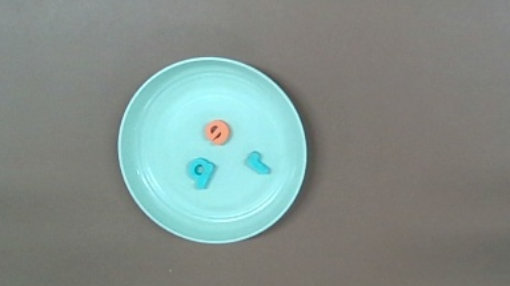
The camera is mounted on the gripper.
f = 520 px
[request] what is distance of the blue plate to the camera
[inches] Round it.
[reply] Estimated at 22 in.
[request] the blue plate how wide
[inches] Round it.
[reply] Probably around 8 in.
